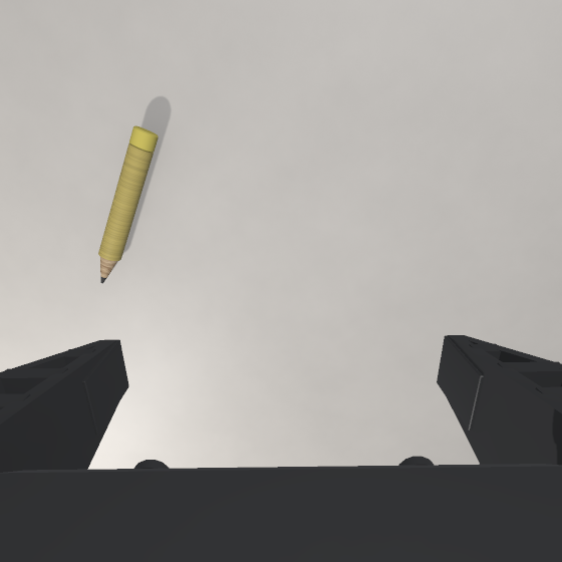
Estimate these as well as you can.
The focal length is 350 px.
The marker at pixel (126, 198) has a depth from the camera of 27.3 centimetres.
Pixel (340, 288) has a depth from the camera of 30.7 centimetres.
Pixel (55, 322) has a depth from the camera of 33.4 centimetres.
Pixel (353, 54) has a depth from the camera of 24.8 centimetres.
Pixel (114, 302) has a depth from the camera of 32.3 centimetres.
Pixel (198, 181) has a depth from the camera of 28.2 centimetres.
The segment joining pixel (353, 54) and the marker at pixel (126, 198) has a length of 19.7 centimetres.
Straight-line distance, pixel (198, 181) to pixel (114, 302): 13.8 centimetres.
